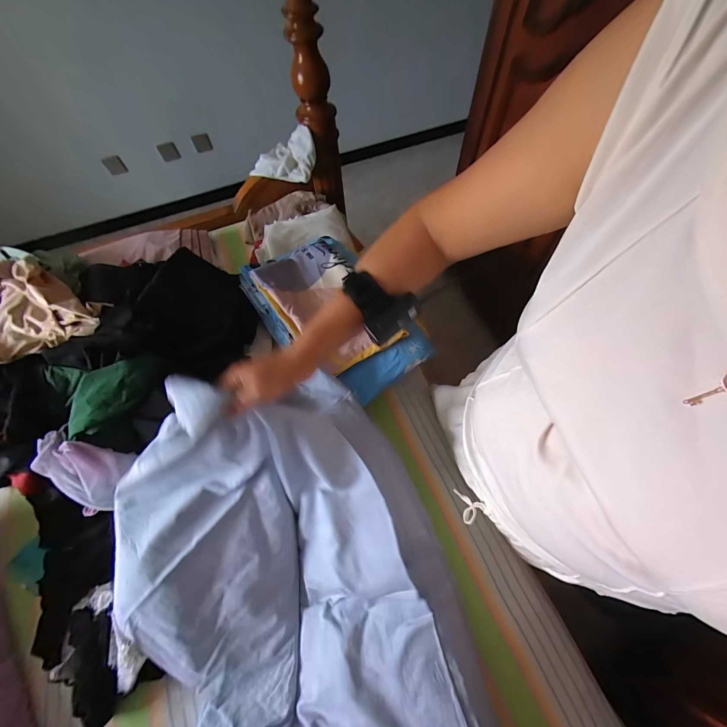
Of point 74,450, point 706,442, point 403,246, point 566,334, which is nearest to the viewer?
point 706,442

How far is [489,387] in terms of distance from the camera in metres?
0.37

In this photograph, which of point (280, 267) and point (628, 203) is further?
point (280, 267)

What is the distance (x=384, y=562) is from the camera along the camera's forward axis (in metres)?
0.49

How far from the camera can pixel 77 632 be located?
533 mm

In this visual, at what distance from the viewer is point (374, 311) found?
362 mm

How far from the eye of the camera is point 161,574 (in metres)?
0.50

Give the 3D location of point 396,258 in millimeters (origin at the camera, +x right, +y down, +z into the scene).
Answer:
(39, -125, 365)

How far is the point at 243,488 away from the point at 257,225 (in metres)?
0.84

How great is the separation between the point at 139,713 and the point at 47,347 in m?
0.69

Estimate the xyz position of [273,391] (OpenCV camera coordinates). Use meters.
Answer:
(-0.107, 0.033, 0.365)

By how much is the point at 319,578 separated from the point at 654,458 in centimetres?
53.1

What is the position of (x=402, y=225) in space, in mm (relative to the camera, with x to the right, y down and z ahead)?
(46, -161, 359)

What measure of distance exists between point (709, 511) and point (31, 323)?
102.8 centimetres

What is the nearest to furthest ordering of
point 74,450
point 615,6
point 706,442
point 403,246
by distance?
point 706,442, point 403,246, point 74,450, point 615,6

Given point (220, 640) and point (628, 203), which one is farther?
point (220, 640)

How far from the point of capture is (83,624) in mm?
541

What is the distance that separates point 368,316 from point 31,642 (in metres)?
0.86

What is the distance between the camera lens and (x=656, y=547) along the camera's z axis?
0.20 meters

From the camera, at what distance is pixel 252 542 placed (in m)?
0.54

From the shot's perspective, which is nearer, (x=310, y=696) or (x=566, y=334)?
(x=566, y=334)

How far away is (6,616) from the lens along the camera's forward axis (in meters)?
0.57

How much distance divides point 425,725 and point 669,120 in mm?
718
